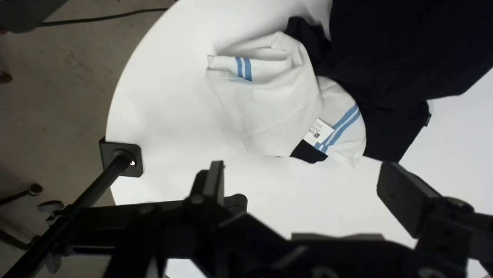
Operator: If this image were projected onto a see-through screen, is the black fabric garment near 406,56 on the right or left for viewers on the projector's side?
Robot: right
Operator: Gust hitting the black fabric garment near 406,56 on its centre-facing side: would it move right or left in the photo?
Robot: right
